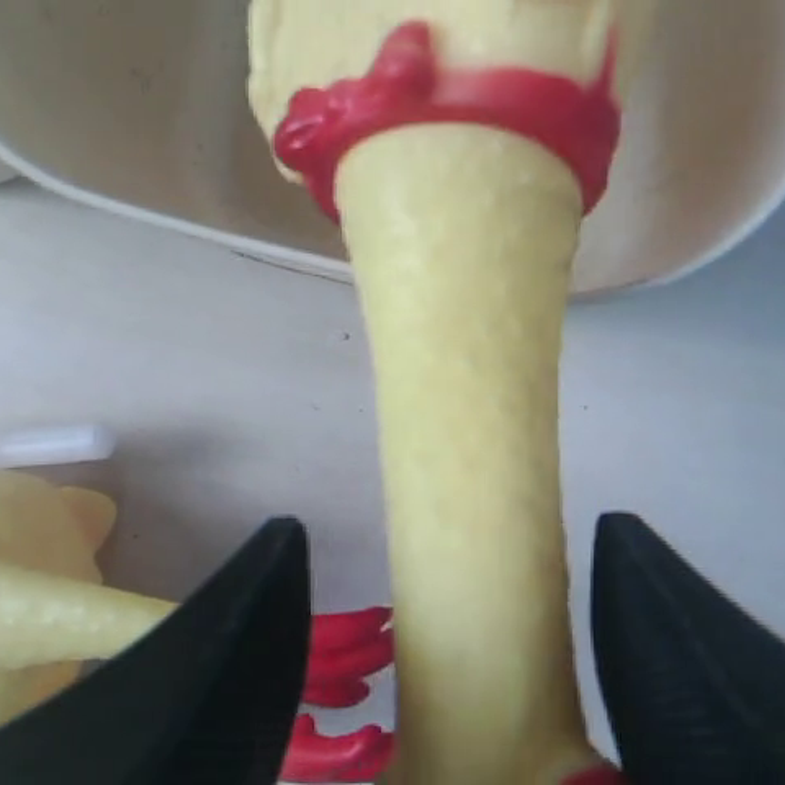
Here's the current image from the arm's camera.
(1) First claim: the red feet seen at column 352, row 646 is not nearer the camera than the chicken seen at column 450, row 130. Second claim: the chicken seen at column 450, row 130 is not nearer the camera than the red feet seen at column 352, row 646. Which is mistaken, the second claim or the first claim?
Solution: the second claim
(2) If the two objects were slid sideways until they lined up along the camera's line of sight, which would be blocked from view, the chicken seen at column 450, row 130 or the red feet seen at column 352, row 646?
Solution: the red feet
